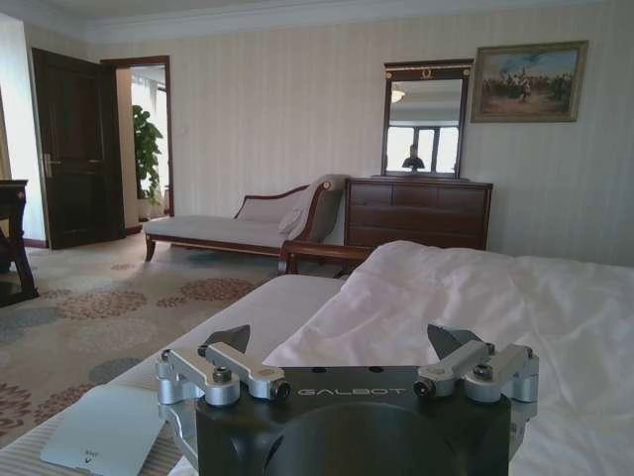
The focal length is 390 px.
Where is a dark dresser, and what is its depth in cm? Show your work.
Pixel: (434, 212)
Edges: (346, 210), (489, 214)
Size in pixels = √((489 − 346)² + (214 − 210)²) = 143 px
Actual size ≈ 113.6 cm
Depth = focal length × actual size / size in pixels = 390 × 113.6 / 143 = 309.8 cm
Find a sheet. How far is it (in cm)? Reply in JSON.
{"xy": [569, 309], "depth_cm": 97.4}
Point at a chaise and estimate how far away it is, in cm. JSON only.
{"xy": [302, 213], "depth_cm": 325.7}
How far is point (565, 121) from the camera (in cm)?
318.2
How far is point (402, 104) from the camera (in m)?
3.509
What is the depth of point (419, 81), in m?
3.431
